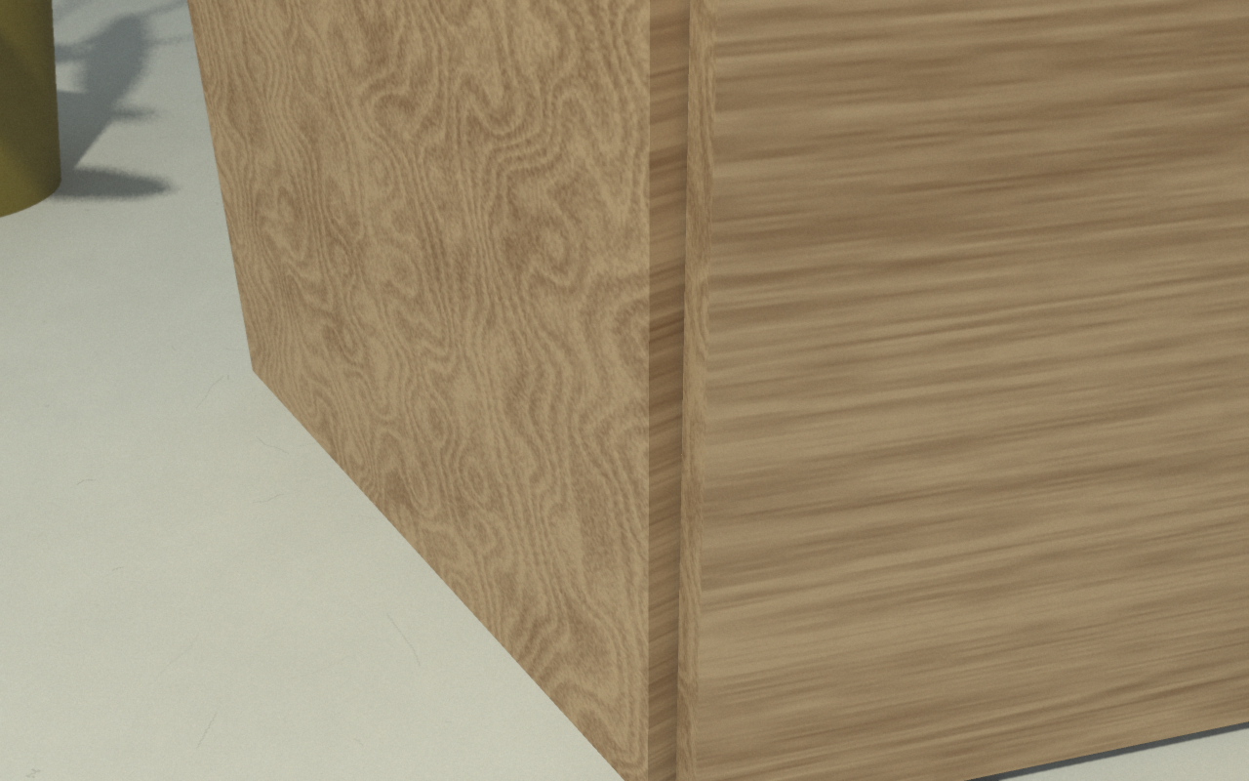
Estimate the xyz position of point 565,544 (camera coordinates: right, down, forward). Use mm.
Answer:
(-12, 32, 280)

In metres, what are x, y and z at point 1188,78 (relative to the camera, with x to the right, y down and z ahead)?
(0.088, -0.049, 0.212)

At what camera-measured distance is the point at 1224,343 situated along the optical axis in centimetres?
24.2

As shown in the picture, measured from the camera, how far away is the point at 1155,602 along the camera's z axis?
0.27 m

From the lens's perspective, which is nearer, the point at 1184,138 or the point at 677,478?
the point at 1184,138

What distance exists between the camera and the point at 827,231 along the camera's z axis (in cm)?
21.0

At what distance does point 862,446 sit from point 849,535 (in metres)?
0.02

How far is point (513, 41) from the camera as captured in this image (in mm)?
234

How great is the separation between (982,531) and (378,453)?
17.3cm

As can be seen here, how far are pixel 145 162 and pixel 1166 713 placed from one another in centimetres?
47.6

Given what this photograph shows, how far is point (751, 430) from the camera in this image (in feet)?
0.74

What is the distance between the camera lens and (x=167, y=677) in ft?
1.05

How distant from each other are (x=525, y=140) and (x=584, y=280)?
27 mm

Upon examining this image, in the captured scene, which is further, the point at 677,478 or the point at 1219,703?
the point at 1219,703

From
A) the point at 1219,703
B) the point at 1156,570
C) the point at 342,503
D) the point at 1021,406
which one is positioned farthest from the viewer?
the point at 342,503

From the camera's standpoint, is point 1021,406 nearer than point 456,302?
Yes

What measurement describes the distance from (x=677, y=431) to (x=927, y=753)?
3.74 inches

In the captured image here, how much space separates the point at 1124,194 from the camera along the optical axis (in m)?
0.22

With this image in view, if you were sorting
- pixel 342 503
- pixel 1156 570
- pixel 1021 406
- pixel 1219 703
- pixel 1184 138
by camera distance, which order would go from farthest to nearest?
1. pixel 342 503
2. pixel 1219 703
3. pixel 1156 570
4. pixel 1021 406
5. pixel 1184 138

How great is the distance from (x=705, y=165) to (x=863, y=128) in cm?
2.4

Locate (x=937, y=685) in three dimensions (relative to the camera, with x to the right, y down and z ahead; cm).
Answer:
(6.3, 5.9, 27.1)

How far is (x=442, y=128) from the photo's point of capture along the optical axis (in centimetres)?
26.8

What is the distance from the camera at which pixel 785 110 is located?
19.8 centimetres
